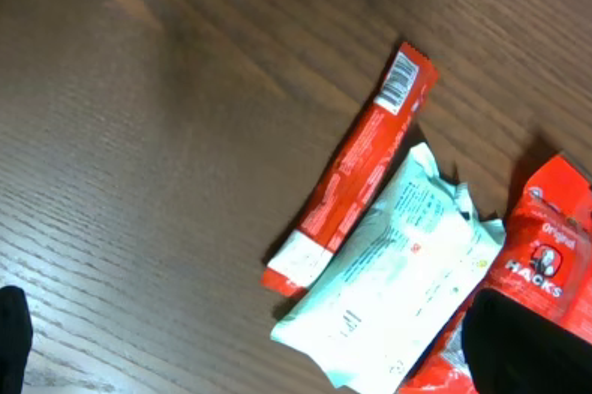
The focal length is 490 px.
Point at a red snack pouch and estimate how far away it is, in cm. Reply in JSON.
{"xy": [351, 180], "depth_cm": 26.8}
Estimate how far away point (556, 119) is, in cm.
30.2
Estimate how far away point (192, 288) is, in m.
0.264
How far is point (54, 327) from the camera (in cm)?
25.2
